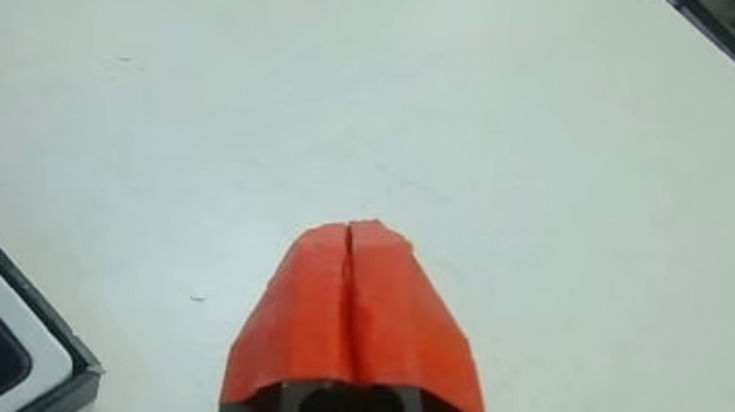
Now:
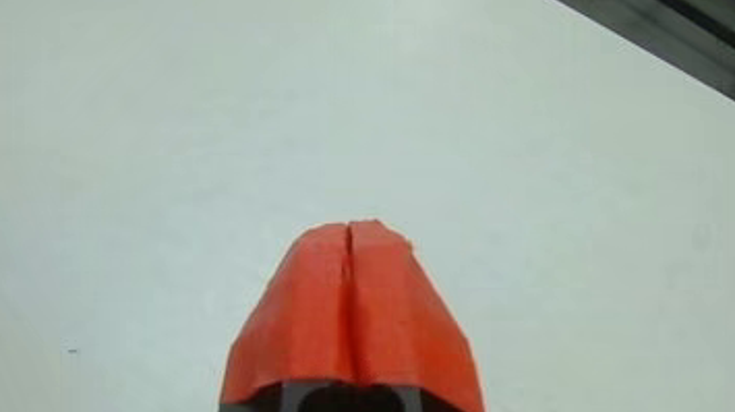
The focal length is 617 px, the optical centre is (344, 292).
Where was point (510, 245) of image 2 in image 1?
[652, 278]
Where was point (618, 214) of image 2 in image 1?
out of view
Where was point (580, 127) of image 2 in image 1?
[715, 163]
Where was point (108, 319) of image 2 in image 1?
[251, 284]
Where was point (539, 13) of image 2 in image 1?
[675, 31]
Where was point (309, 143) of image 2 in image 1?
[456, 124]
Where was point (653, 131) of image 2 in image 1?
out of view
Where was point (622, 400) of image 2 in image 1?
out of view
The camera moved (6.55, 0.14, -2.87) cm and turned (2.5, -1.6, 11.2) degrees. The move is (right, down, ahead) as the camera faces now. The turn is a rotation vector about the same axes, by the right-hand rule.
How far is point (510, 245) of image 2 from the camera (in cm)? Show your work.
Same point in image 1: (652, 278)
Lens distortion: small
With the camera's turn undone = (652, 278) rotated by (-2.5, 1.6, -11.2) degrees = (667, 243)
Shift in x = 667 − 510 = 157 px
Pixels from centre = 667 − 344 = 323 px
Depth = (focal length × move right − pixels from centre × move ahead) ÷ shift = (617 × 6.55 − 323 × (-2.87)) ÷ 157 = (4041.35 − (-927.01)) ÷ 157 = 4968.36 ÷ 157 = 31.6 cm
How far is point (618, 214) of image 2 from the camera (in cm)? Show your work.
Same point in image 1: out of view, so can't triangulate
Estimated depth ≈ 35.7 cm
